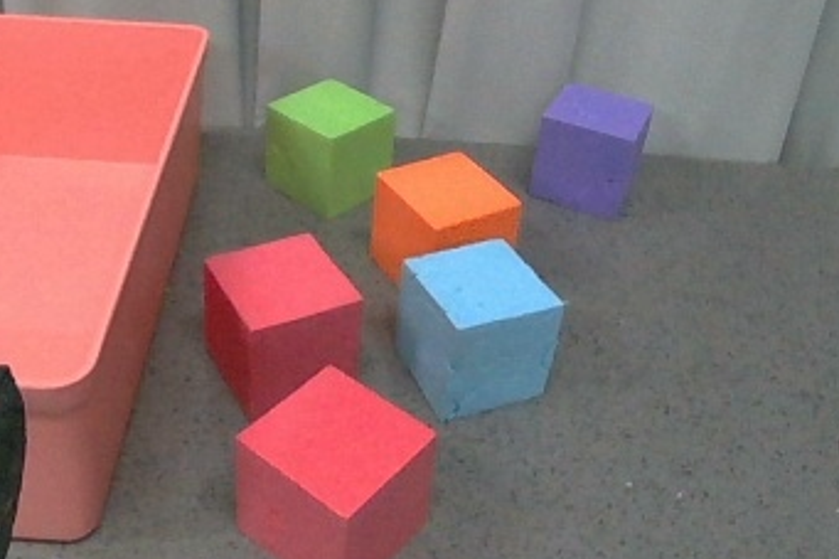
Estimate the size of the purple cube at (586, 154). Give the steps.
Actual size: about 8.1 cm
Endpoints: (572, 209), (603, 92)
Size in the image = sqrt((603 - 572)^2 + (209 - 92)^2) = 121 px
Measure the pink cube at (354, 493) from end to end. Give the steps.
Actual size: about 8.2 cm
Endpoints: (261, 419), (409, 538)
Size in the image = sqrt((409 - 261)^2 + (538 - 419)^2) = 190 px
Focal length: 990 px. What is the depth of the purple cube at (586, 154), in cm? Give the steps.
Depth = focal length * actual size / size in the image = 990 * 8.1 / 121 = 66.3 cm
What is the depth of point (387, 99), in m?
0.734
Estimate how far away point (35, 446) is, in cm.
37.2
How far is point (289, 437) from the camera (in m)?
0.397
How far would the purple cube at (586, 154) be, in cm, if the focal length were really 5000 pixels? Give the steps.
Depth = focal length * actual size / size in the image = 5000 * 8.1 / 121 = 334.7 cm
